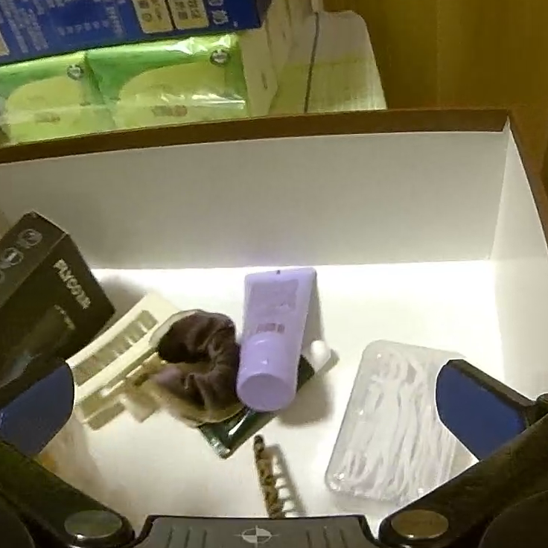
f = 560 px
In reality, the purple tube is 31 mm wide.
